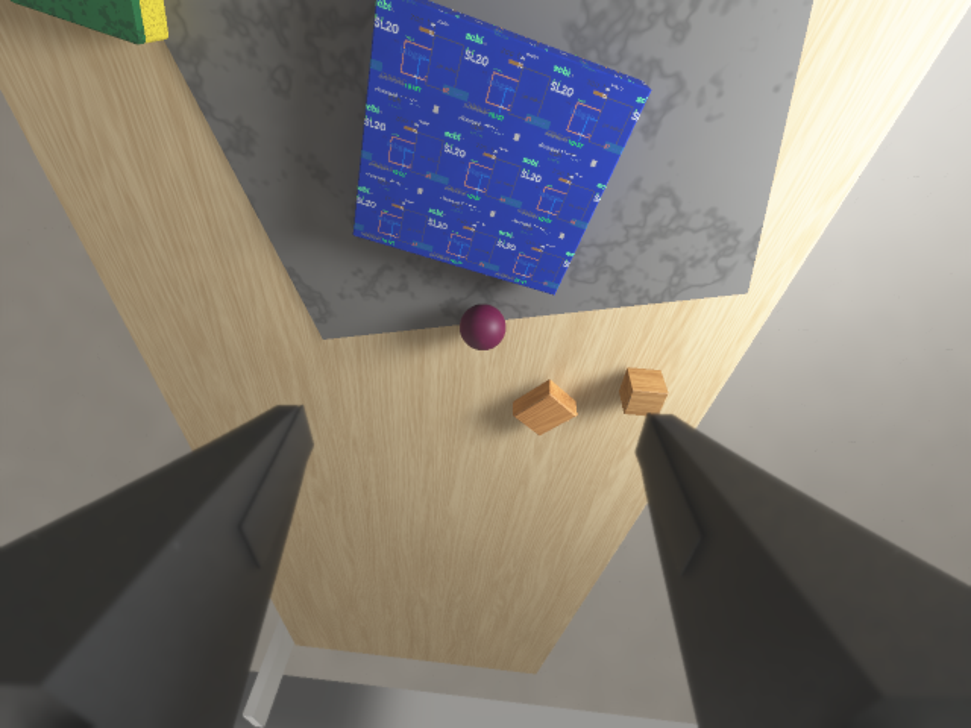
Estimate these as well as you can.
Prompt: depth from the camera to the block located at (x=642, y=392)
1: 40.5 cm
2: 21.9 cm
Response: 1: 40.5 cm

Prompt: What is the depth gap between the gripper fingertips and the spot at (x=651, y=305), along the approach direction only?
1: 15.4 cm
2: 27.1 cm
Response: 2: 27.1 cm

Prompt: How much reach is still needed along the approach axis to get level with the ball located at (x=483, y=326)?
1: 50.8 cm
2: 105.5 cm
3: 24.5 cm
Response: 3: 24.5 cm

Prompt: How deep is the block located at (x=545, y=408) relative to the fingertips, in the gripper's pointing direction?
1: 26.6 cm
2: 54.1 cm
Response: 1: 26.6 cm

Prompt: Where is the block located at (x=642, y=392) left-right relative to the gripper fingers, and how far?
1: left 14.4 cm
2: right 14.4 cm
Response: 2: right 14.4 cm

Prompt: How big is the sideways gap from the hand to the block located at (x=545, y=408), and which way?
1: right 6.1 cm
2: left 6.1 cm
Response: 1: right 6.1 cm

